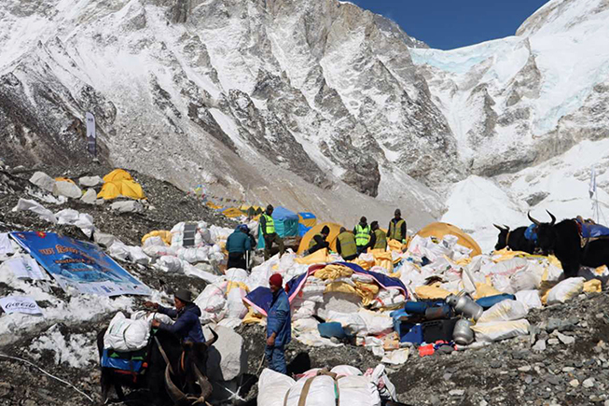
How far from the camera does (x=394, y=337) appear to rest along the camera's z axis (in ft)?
22.1

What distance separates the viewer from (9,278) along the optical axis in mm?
6706

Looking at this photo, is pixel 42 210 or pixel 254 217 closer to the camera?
pixel 42 210

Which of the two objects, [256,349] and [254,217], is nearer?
[256,349]

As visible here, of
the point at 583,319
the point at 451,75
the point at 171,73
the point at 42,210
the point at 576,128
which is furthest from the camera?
the point at 451,75

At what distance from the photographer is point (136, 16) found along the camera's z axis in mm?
45364

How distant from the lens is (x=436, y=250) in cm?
1033

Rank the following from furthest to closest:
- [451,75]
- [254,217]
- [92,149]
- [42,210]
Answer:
[451,75]
[92,149]
[254,217]
[42,210]

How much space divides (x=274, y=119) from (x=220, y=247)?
112 feet

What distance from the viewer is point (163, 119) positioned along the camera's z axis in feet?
122

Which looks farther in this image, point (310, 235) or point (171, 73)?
point (171, 73)

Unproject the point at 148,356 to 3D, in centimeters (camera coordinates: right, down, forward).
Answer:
(-131, 129, 482)

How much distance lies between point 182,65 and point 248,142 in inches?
334

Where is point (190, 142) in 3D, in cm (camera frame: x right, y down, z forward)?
(-724, -386, 3675)

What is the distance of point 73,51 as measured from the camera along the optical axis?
4053 cm

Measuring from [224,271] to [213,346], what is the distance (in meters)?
6.00

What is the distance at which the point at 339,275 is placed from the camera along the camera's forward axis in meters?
7.50

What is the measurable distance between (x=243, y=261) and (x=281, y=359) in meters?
5.11

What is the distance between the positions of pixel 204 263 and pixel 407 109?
167ft

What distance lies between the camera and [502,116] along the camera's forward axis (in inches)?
2342

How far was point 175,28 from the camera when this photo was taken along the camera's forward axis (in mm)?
48004

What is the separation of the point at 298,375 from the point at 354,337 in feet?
12.5

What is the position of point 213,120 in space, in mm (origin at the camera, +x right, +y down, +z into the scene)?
(-6449, -5803, 40772)
